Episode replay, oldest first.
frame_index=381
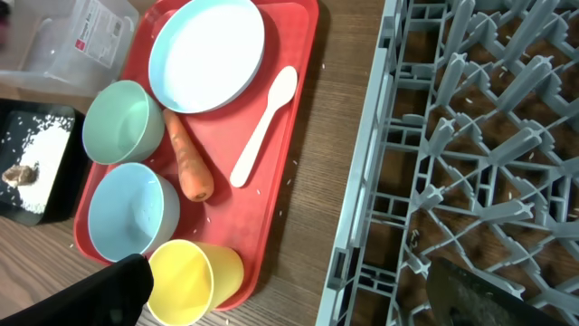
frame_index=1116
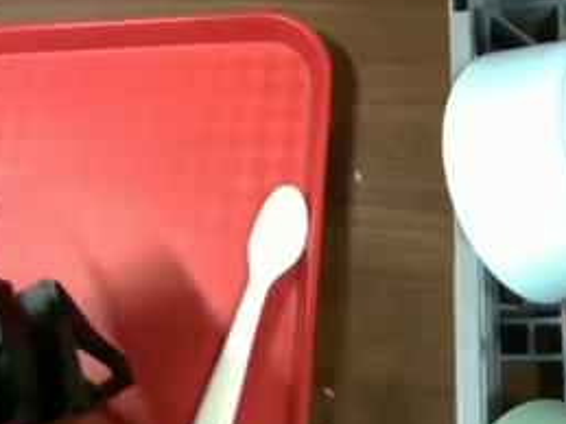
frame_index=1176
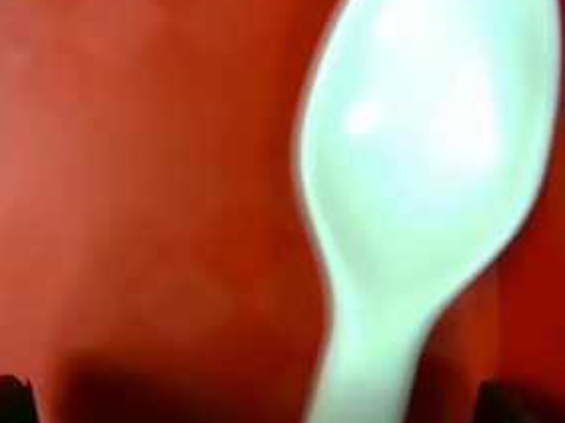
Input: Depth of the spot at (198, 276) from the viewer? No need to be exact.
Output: 102 mm
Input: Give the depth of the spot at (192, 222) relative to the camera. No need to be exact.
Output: 101 mm
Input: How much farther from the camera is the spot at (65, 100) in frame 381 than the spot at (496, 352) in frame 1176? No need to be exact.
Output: 404 mm
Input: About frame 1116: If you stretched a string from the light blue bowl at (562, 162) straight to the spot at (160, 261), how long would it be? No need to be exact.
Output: 257 mm
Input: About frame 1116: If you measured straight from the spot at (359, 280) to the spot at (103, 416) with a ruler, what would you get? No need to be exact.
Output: 160 mm
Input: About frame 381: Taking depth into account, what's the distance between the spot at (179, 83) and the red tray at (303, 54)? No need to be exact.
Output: 189 mm
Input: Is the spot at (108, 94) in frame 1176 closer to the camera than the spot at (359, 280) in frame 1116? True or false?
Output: True
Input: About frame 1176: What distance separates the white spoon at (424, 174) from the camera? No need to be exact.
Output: 92 mm
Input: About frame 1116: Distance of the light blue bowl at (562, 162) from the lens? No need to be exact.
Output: 254 mm
